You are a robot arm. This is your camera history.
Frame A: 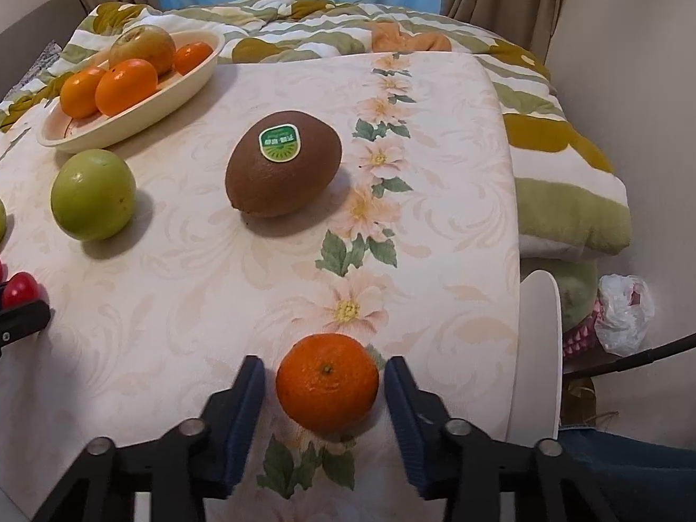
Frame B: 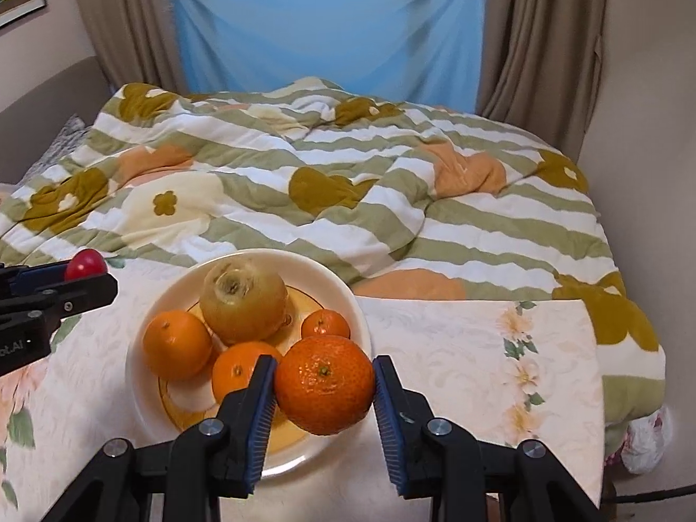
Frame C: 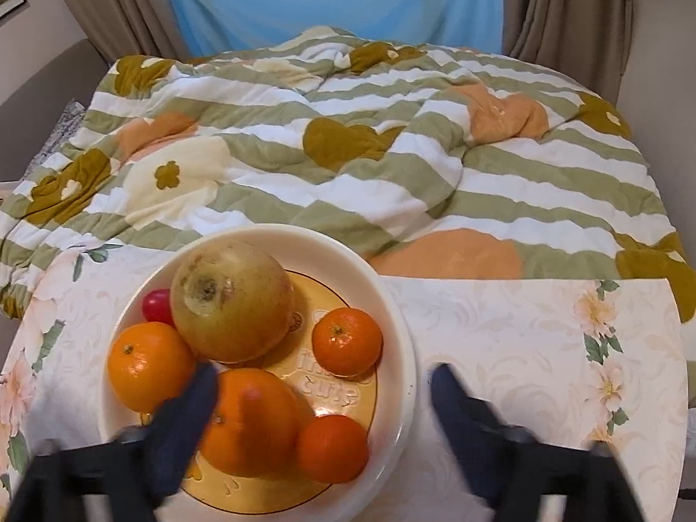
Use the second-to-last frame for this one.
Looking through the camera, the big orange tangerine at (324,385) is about 0.095 m away.
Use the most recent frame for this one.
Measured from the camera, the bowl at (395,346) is 0.159 m away.
